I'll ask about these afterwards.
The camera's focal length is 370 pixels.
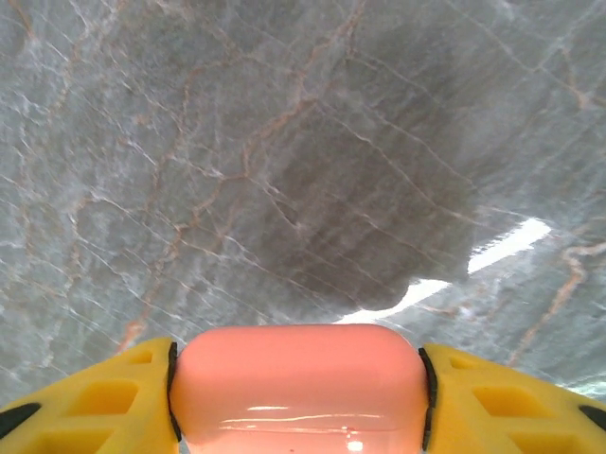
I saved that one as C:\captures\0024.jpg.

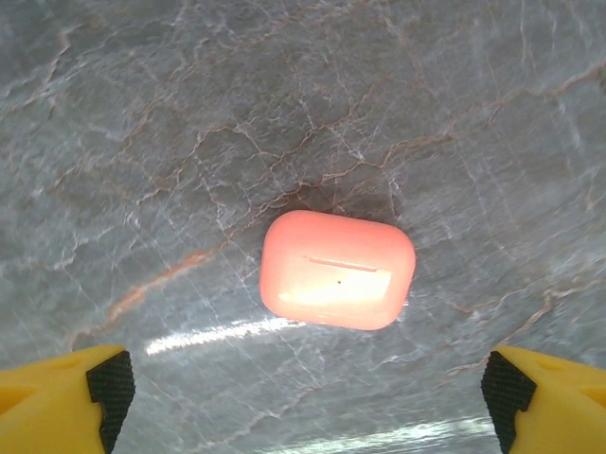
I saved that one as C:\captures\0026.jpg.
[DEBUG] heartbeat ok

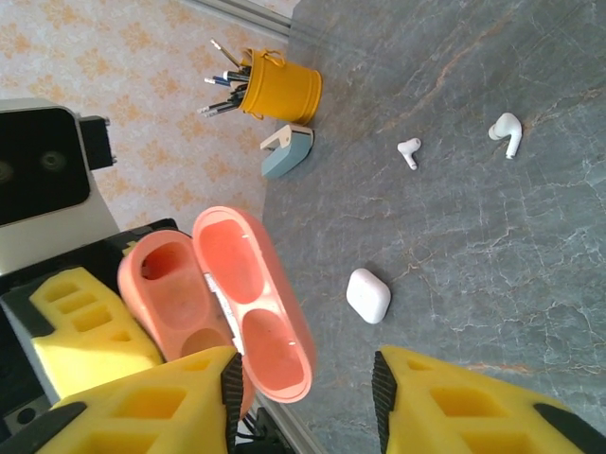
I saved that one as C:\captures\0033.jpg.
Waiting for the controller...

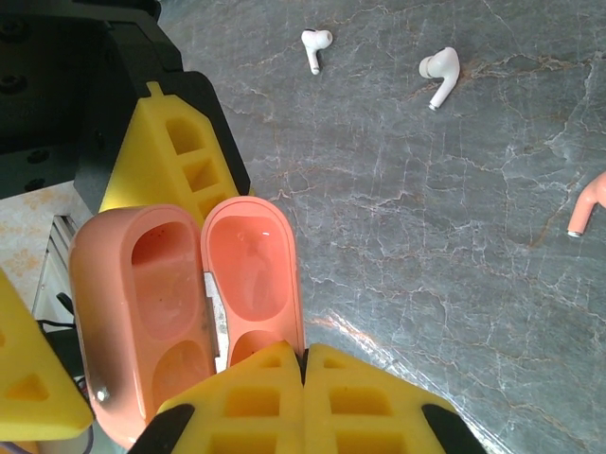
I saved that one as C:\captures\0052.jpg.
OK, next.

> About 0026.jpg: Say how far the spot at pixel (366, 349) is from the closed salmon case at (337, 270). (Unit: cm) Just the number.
5.4
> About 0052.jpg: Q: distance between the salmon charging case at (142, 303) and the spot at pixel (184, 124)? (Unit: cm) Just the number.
5.0
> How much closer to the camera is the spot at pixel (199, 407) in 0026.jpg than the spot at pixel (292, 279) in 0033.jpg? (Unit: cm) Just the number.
41.2
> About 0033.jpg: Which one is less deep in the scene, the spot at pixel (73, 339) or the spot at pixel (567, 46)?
spot at pixel (73, 339)
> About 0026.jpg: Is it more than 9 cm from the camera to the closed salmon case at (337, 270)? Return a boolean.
true
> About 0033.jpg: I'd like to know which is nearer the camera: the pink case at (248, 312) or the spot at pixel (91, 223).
pink case at (248, 312)
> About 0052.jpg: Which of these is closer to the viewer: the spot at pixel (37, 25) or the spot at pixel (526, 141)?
spot at pixel (37, 25)
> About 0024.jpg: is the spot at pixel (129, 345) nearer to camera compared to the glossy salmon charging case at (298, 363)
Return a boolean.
false
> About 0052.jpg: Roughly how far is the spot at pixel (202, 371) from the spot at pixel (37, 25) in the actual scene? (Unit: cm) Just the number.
9.0
